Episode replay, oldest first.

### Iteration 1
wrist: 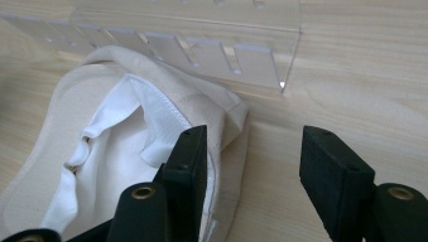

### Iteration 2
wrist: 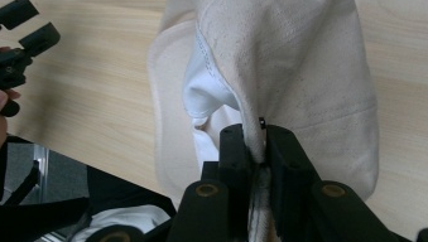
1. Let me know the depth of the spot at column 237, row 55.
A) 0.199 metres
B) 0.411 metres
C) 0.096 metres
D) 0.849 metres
C
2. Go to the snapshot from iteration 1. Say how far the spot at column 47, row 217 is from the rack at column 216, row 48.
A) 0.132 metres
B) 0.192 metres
B
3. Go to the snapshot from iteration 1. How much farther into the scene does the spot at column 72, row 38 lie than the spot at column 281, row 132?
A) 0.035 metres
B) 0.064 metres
B
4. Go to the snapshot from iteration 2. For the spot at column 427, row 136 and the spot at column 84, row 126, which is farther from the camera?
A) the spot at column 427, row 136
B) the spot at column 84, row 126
B
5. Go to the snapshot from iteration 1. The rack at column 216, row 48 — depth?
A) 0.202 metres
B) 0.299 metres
A
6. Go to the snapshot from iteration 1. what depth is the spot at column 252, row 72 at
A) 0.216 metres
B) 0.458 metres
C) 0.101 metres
A
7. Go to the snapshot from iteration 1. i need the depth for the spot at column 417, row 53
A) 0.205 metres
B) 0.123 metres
A
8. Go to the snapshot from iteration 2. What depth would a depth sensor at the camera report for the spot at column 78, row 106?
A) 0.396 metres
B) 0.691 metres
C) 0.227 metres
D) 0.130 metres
A
